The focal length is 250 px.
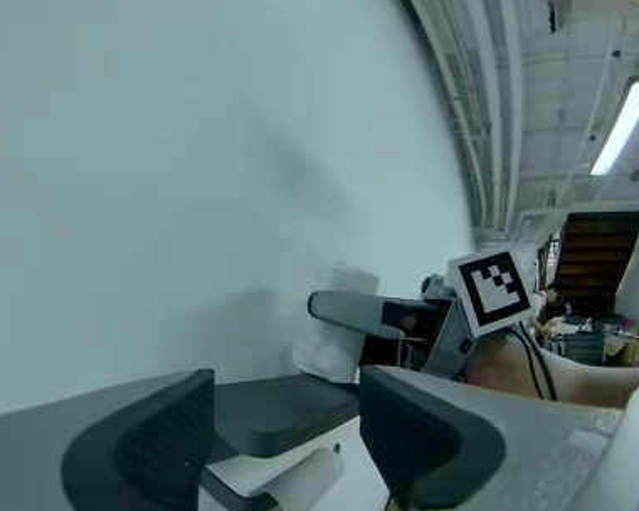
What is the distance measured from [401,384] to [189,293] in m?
0.175

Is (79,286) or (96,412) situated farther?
(79,286)

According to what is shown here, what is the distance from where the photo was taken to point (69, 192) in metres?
0.115

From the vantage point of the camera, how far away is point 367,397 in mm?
96

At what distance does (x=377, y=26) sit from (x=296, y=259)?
781 mm

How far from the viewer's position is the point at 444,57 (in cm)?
112.0

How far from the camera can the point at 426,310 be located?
0.203 meters

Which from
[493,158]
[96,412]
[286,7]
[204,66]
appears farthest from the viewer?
[493,158]

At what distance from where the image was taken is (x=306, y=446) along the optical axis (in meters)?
0.325

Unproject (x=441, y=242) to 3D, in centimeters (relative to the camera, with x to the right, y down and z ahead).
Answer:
(56.9, -5.4, 113.8)

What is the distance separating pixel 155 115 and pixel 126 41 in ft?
0.230

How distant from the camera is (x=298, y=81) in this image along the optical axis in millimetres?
301

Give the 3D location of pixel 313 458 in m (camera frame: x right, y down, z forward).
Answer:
(-0.002, 0.202, 0.218)

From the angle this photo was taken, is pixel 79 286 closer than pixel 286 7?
Yes

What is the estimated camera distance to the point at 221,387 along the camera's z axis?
0.208 metres

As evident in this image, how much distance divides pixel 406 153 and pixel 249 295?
2.114 ft

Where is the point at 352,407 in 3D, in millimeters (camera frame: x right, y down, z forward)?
(33, 142, 221)

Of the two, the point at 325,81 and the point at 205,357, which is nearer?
the point at 205,357

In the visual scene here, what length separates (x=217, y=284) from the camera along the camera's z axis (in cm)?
21.5

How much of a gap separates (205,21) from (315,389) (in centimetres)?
39.9

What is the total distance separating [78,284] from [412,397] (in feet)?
0.630

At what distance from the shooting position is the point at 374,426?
9.0 cm

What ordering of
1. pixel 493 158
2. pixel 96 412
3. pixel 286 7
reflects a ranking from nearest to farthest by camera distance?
pixel 96 412 < pixel 286 7 < pixel 493 158
